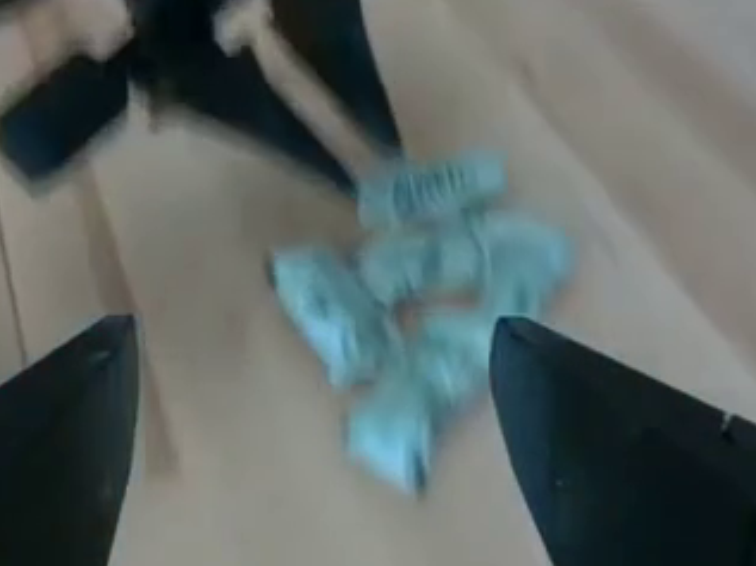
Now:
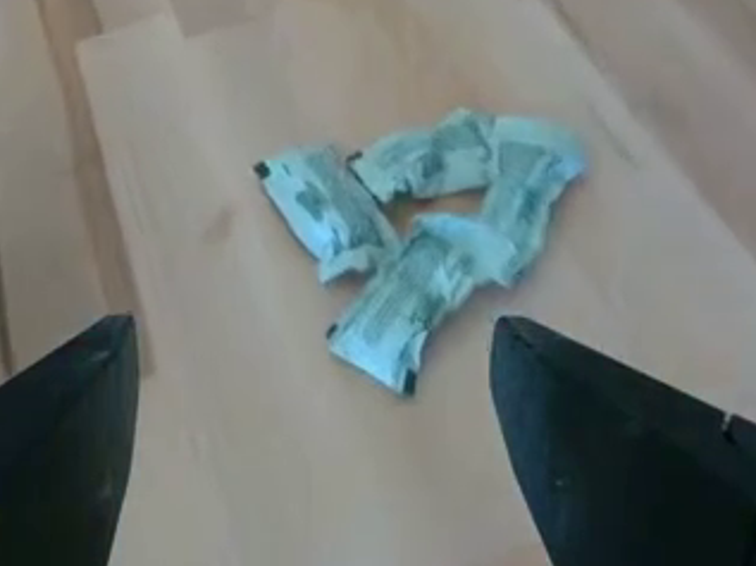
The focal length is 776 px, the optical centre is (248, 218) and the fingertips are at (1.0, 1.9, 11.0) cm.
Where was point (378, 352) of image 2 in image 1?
[390, 447]
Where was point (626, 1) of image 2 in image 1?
[603, 92]
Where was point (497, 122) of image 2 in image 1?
[488, 219]
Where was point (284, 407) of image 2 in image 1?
[305, 504]
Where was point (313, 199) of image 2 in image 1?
[321, 304]
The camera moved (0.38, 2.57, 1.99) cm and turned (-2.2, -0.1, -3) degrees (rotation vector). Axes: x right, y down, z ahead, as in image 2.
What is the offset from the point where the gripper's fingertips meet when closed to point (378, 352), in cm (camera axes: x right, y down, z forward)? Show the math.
In image 1: (390, 447)
Lens distortion: small
Corrected for the turn = (390, 447) rotated by (2.2, 0.1, 3) degrees = (379, 422)
Shift in y = 422 − 352 = 70 px
Pixels from centre = 422 − 218 = 204 px
Depth = (focal length × move down − pixels from centre × move ahead) / shift = (776 × 2.57 − 204 × 1.99) / 70 = (1994.32 − 405.96) / 70 = 1588.36 / 70 = 22.7 cm
Right of the camera = (x − centre x) × depth / focal length = (378 − 248) × 22.7 / 776 = 3.8 cm
Down from the camera = (y − centre y) × depth / focal length = (352 − 218) × 22.7 / 776 = 3.9 cm
From the fingertips = (right, down, depth) − fingertips = (3.8, 3.9, 22.7) − (1.0, 1.9, 11.0) = (2.8, 2.0, 11.7) cm
Is that point where the fingertips would close? no
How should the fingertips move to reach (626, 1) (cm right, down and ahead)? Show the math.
In image 1: (603, 92)
Lens distortion: small
Corrected for the turn = (603, 92) rotated by (2.2, 0.1, 3) degrees = (614, 80)
Shift in y = 80 − 1 = 79 px
Pixels from centre = 80 − 218 = -138 px
Depth = (focal length × move down − pixels from centre × move ahead) / shift = (776 × 2.57 − (-138) × 1.99) / 79 = (1994.32 − (-274.62)) / 79 = 2268.94 / 79 = 28.7 cm
Right of the camera ≈ 14.1 cm
Down from the camera ≈ -8.1 cm
From the fingertips = (right, down, depth) − fingertips = (14.1, -8.1, 28.7) − (1.0, 1.9, 11.0) = (13.1, -10.0, 17.7) cm
Is that point where the fingertips would close? no
